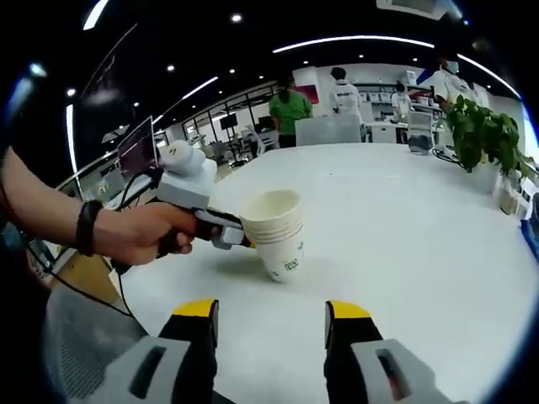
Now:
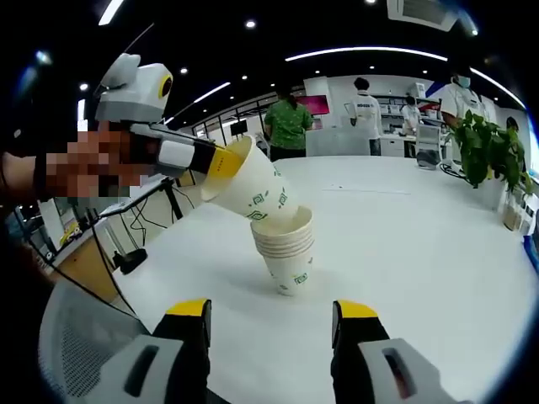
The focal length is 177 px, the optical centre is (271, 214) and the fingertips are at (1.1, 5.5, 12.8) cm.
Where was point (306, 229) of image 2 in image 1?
[294, 212]
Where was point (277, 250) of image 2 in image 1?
[266, 235]
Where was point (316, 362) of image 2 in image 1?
[310, 351]
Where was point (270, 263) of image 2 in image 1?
[260, 250]
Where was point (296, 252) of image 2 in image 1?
[284, 236]
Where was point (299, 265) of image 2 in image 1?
[289, 250]
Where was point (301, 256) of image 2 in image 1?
[291, 240]
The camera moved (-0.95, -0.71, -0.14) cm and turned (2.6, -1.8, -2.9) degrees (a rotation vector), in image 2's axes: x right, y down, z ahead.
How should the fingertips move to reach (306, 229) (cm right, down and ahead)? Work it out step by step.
Same point in image 1: (294, 212)
Lens distortion: small
Corrected for the turn = (294, 212) rotated by (-2.6, 1.8, 2.9) degrees = (300, 221)
Shift in y = 221 - 229 = -8 px, too small to triangulate
Estimated depth ~ 18.7 cm
Right of the camera = (x - centre x) * depth / focal length = (306 - 271) * 18.7 / 177 = 3.7 cm
Down from the camera = (y - centre y) * depth / focal length = (229 - 214) * 18.7 / 177 = 1.6 cm
Offset = (right, down, depth) - fingertips = (3.7, 1.6, 18.7) - (1.1, 5.5, 12.8) = (2.6, -3.9, 5.9) cm
Between the fingers? no
